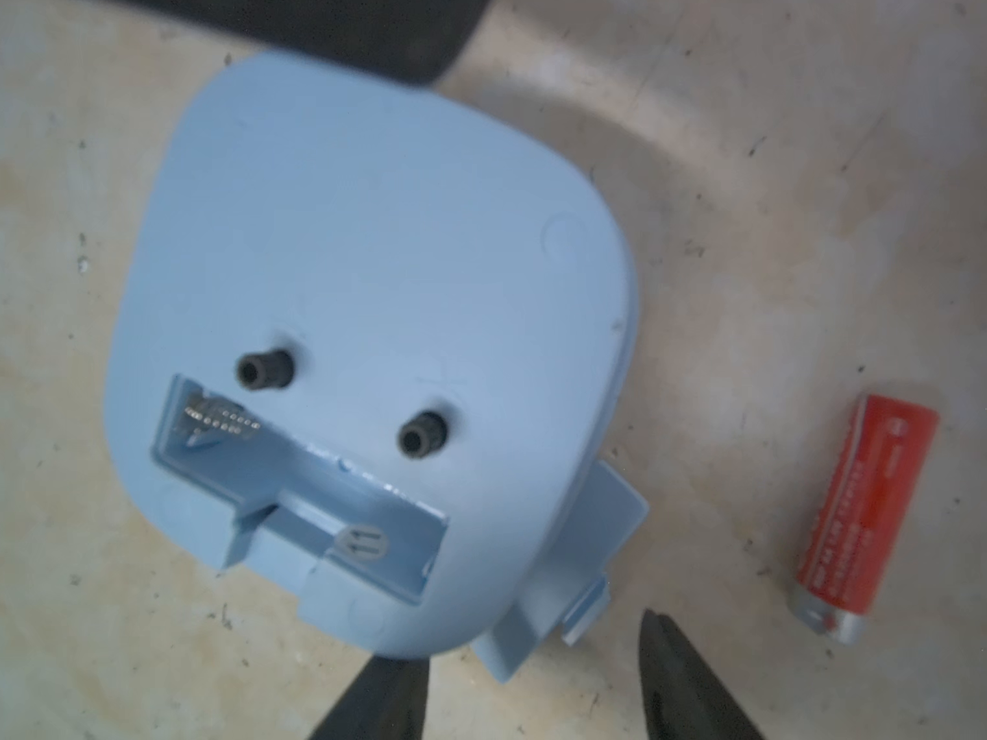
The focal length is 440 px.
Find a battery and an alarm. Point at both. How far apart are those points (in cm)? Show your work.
Battery: at (866, 520), depth ≈ 8.5 cm
Alarm: at (359, 264), depth ≈ 7.2 cm
Difference in the image plane ≈ 10.3 cm
Depth difference = 8.5 - 7.2 = 1.3 cm
Total distance = √(difference in the image plane² + depth difference²) = √(10.3² + 1.3²) = 10.4 cm
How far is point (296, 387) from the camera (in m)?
0.074
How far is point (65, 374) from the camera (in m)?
0.128
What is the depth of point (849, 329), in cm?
9.3
